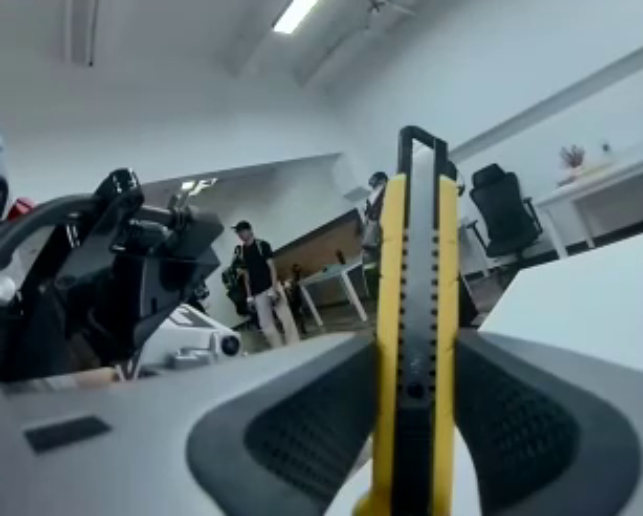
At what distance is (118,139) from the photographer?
8.704ft

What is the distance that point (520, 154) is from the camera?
2.41 m

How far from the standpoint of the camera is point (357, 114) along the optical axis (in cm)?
366.1

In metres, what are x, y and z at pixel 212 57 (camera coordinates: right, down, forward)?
(-1.326, -2.101, 3.094)

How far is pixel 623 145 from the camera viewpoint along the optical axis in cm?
168.9

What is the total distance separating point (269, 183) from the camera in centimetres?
552.6

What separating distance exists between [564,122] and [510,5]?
1.22 metres

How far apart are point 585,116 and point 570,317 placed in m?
2.53

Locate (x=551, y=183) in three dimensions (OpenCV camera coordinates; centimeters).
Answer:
(205.7, -59.5, 228.9)

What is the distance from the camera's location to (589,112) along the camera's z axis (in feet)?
5.87

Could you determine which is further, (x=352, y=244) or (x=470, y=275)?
(x=352, y=244)

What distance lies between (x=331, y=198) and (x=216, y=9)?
9.082ft

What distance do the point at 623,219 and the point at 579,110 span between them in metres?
1.09

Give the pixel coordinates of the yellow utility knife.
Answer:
[417, 317]

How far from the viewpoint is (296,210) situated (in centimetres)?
517.1

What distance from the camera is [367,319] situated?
12.930 ft

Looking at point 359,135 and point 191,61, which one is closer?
point 191,61

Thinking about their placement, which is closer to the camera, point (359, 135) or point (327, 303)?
point (359, 135)
